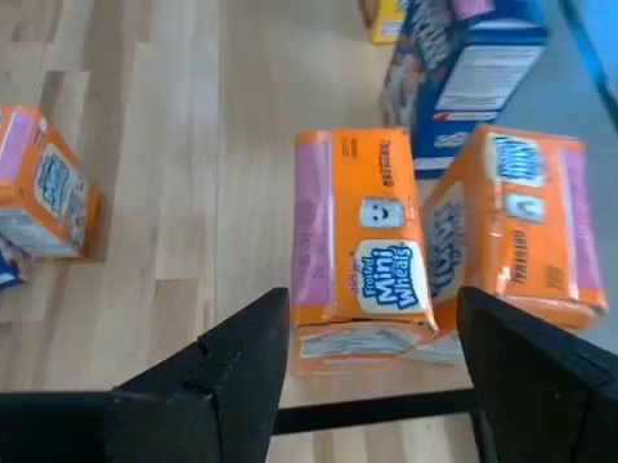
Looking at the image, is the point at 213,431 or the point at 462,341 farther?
the point at 462,341

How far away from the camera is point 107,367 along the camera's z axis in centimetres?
35.8

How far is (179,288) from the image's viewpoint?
1.279 ft

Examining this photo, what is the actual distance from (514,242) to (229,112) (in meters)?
0.22

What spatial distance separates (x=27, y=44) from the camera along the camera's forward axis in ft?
1.61

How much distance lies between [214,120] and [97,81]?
0.14 metres

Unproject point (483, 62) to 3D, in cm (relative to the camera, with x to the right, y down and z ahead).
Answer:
(7.9, -7.7, 18.4)

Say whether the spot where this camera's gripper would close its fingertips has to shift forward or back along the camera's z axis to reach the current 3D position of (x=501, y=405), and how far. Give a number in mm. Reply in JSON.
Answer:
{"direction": "back", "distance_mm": 29}

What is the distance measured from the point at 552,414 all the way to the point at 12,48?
1.999ft

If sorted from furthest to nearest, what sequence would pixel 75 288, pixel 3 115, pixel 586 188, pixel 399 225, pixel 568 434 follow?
pixel 75 288 → pixel 3 115 → pixel 586 188 → pixel 399 225 → pixel 568 434

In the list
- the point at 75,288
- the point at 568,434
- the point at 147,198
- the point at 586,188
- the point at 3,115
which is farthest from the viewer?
the point at 147,198

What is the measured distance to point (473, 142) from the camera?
0.493 ft

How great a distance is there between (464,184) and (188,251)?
1.016 ft

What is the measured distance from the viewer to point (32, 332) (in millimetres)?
365

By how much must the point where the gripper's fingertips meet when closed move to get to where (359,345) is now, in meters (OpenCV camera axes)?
(-0.002, 0.019, 0.028)

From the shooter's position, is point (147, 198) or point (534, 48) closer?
point (534, 48)

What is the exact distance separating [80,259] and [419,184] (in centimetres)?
31.0

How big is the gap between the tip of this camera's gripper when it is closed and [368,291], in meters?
0.006

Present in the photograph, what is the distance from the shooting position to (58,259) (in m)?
0.39

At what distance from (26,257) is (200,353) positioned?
1.251 ft

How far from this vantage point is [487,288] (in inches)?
4.90

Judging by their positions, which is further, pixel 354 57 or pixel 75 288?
pixel 75 288

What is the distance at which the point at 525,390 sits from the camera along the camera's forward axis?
7.1 cm

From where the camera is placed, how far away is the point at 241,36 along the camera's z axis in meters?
0.33

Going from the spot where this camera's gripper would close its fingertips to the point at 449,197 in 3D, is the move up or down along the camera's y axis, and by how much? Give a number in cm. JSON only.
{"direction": "up", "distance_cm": 3.2}

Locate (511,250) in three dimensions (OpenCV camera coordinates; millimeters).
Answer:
(65, 6, 129)

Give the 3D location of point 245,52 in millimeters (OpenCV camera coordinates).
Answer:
(-48, -136, 319)
